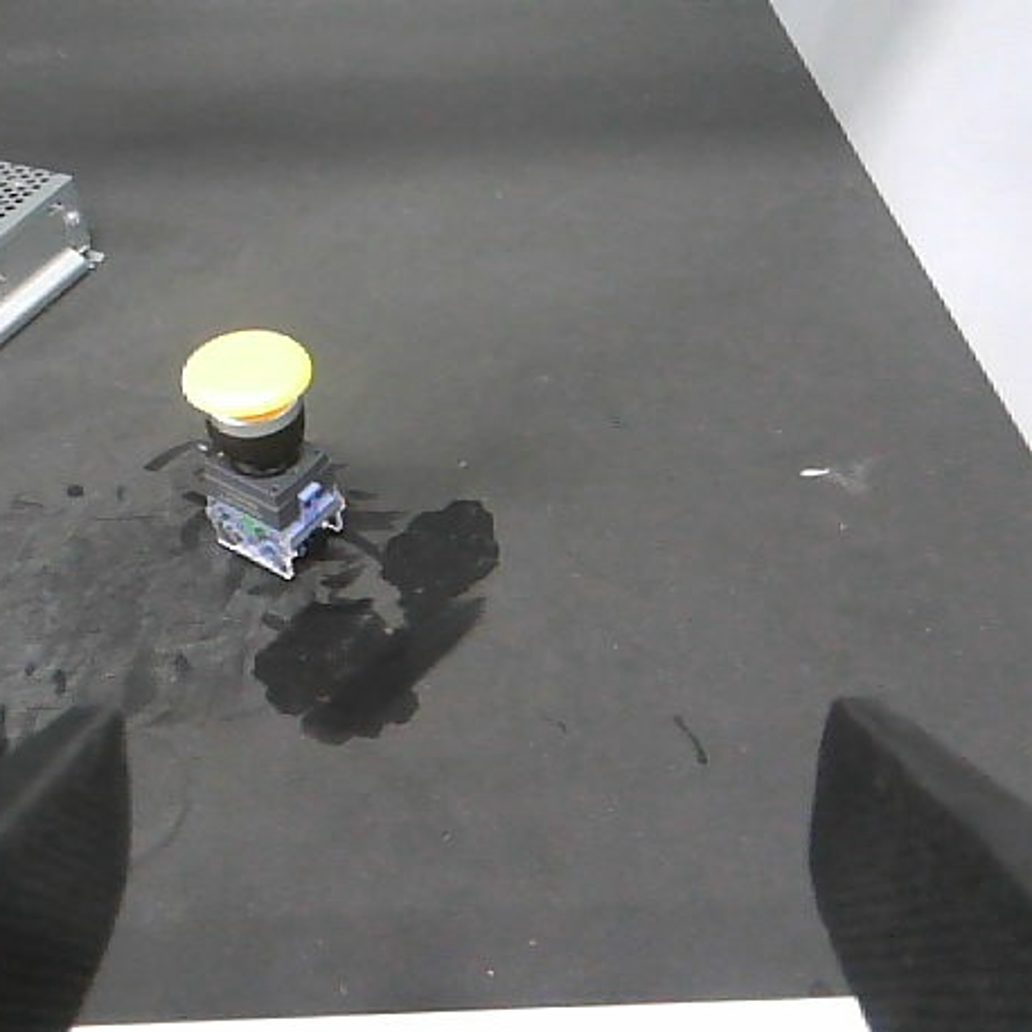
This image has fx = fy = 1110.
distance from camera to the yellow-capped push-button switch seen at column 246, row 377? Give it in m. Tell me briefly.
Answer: It's 0.333m away.
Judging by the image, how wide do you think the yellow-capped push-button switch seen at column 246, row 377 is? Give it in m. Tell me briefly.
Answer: 0.038m or so.
